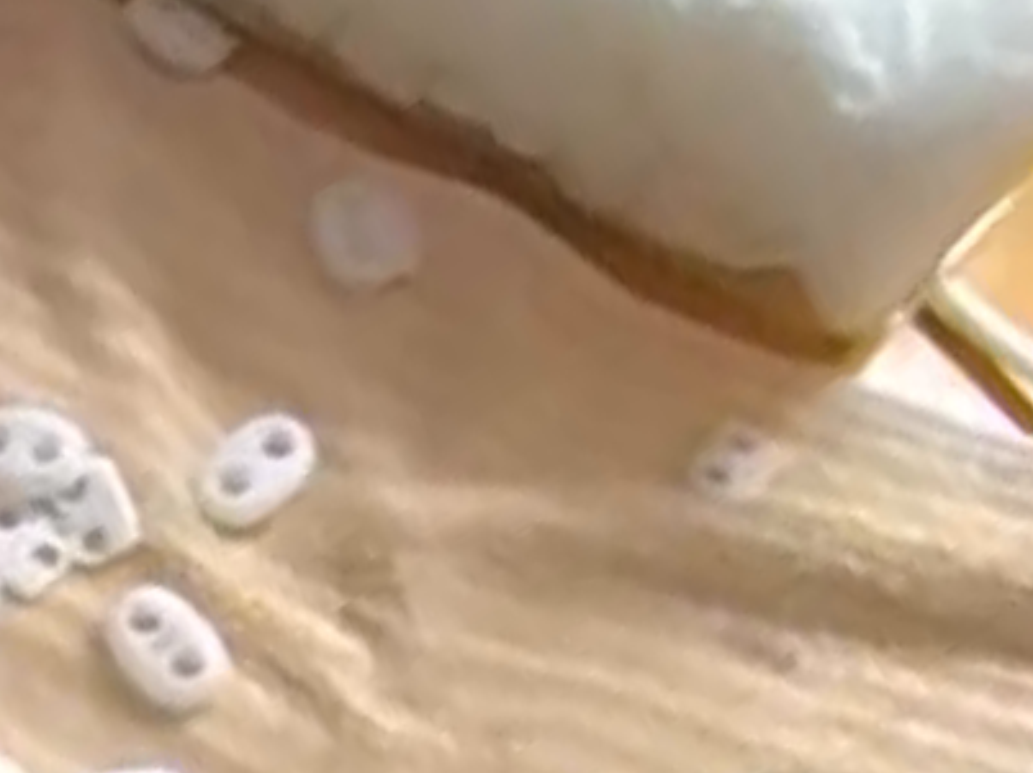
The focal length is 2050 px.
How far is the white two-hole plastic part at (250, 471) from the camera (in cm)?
35.4
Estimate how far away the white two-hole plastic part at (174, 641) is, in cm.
34.0
